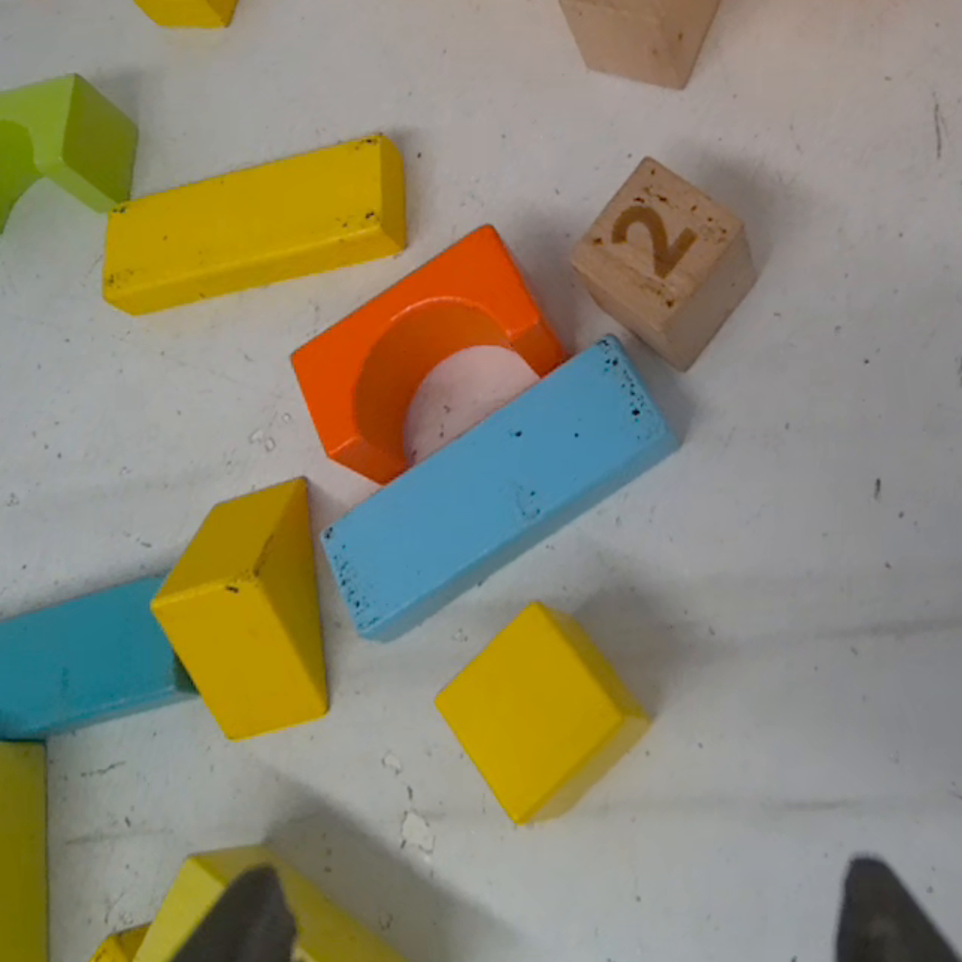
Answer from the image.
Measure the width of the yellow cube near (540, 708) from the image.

approximately 33 mm

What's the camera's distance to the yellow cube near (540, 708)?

approximately 204 mm

